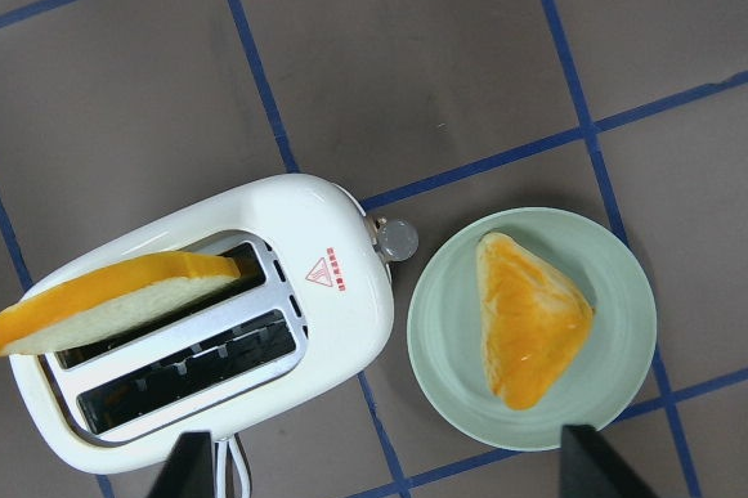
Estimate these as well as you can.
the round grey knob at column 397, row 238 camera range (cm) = 34.9
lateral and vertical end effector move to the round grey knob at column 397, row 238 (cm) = 2.2 right, 2.9 up
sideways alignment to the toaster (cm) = 9.1 left
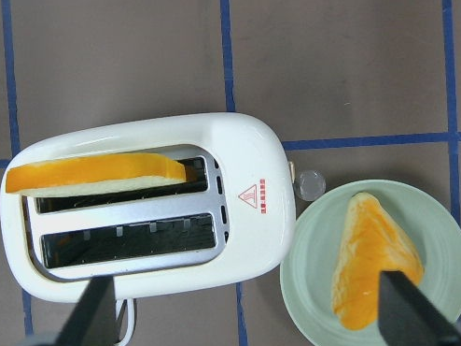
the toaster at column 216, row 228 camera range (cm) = 32.0
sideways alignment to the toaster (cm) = 0.9 left
